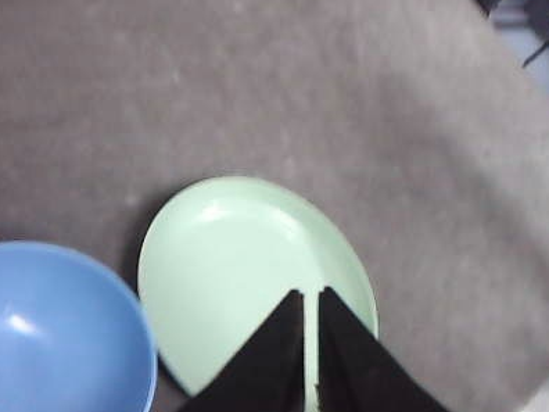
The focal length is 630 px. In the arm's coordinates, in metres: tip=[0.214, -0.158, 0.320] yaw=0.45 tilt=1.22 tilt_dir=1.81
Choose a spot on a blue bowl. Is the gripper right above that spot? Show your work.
Blue bowl: pixel (14, 364)
Spot straight below the gripper: below the picture
Error right in the picture: about -0.034 m
Error up in the picture: about 0.115 m
Picture right, in the arm's axes = (cos(yaw), sin(yaw)) = (cos(0.45), sin(0.45)) = (0.900, 0.435)
Picture up, in the arm's axes = (-sin(yaw), cos(yaw)) = (-0.435, 0.900)
Move = error right * picture right + error up * picture up = -0.034 * (0.900, 0.435) + 0.115 * (-0.435, 0.900) = (-0.081, 0.089) m
New position = tip + move = (0.214, -0.158) + (-0.081, 0.089) = (0.133, -0.069) m
Length of the move = sqrt((-0.081)^2 + 0.089^2) = 0.120 m
Lined up (within 0.02 m)? 0.120 >= 0.02, so no
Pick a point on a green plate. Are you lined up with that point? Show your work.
Green plate: pixel (236, 242)
Spot straight below the gripper: below the picture
Error right in the picture: about 0.091 m
Error up in the picture: about 0.249 m
Picture right, in the arm's axes = (cos(yaw), sin(yaw)) = (cos(0.45), sin(0.45)) = (0.900, 0.435)
Picture up, in the arm's axes = (-sin(yaw), cos(yaw)) = (-0.435, 0.900)
Move = error right * picture right + error up * picture up = 0.091 * (0.900, 0.435) + 0.249 * (-0.435, 0.900) = (-0.026, 0.264) m
New position = tip + move = (0.214, -0.158) + (-0.026, 0.264) = (0.188, 0.106) m
Length of the move = sqrt((-0.026)^2 + 0.264^2) = 0.265 m
Lined up (within 0.02 m)? 0.265 >= 0.02, so no
